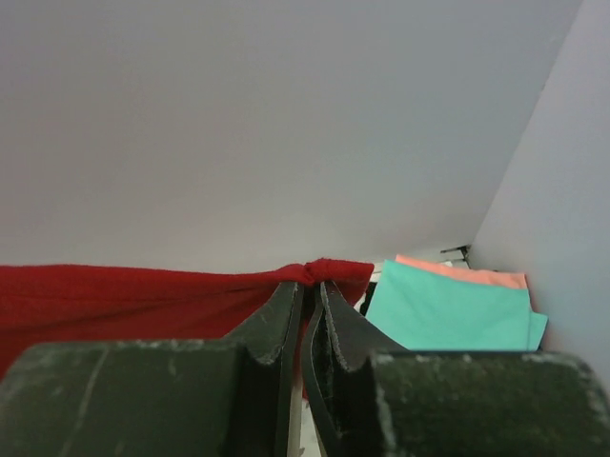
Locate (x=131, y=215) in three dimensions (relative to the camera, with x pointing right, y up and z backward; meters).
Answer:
(-0.270, 0.028, -0.554)

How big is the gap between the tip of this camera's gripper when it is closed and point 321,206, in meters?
0.464

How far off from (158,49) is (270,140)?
165 mm

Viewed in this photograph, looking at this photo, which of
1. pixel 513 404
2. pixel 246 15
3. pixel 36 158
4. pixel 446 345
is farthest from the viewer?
pixel 446 345

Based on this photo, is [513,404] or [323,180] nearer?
[513,404]

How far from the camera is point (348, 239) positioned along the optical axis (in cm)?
69.2

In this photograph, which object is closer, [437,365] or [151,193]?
[437,365]

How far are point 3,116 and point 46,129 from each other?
38mm

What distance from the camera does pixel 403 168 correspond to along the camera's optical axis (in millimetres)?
572

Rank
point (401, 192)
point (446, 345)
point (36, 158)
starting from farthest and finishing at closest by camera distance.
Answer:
point (401, 192) → point (446, 345) → point (36, 158)

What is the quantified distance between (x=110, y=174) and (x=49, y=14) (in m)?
0.195

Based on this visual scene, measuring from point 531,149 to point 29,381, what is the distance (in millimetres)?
642

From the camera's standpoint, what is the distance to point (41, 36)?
1.137ft

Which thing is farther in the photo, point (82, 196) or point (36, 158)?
point (82, 196)

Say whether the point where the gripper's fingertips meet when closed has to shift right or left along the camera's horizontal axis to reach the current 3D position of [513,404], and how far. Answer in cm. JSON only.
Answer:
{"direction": "right", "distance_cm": 1.8}

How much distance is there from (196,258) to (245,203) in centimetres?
16.3

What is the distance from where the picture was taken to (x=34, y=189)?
487mm

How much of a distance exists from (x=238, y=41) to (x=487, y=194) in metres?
0.488

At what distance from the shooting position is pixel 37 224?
1.765 ft

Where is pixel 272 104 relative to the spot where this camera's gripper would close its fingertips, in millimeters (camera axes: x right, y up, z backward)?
(-47, 174, -299)

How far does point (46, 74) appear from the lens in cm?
37.3

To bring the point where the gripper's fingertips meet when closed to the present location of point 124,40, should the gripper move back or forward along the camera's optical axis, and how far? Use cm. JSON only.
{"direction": "forward", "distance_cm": 21.4}

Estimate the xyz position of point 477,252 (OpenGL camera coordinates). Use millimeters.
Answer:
(337, -37, -762)

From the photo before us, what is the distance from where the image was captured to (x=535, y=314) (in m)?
0.574

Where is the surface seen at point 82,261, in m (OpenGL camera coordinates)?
(-0.385, -0.045, -0.621)

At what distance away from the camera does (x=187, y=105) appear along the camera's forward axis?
1.406ft

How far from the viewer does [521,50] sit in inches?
17.71
